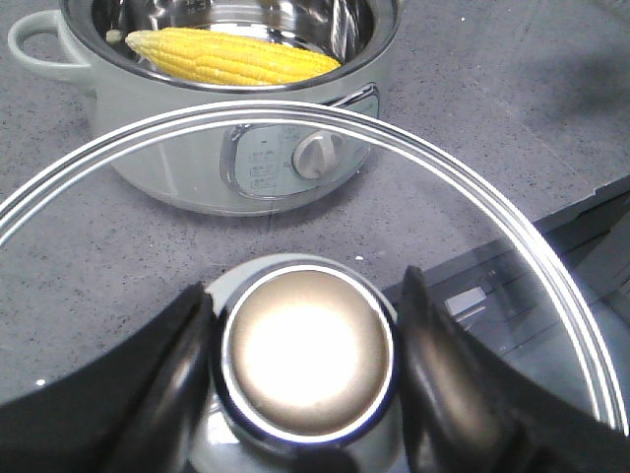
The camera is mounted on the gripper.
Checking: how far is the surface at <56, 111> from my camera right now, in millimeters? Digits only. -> 450
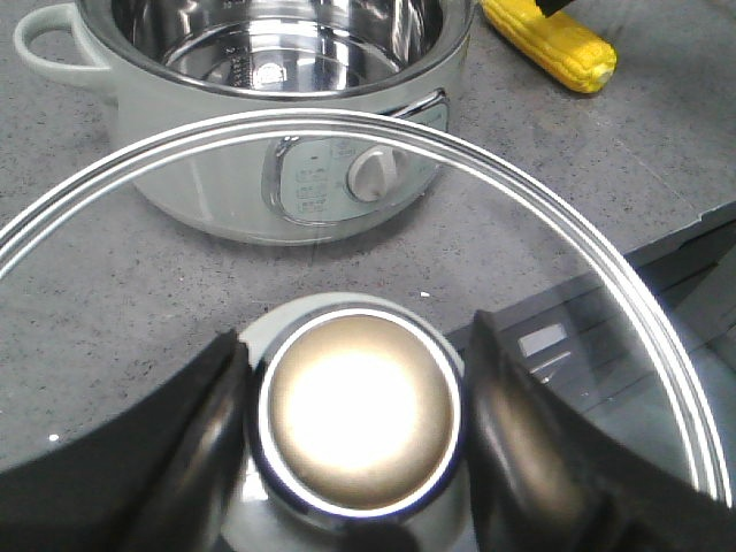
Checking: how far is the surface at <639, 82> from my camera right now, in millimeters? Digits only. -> 563
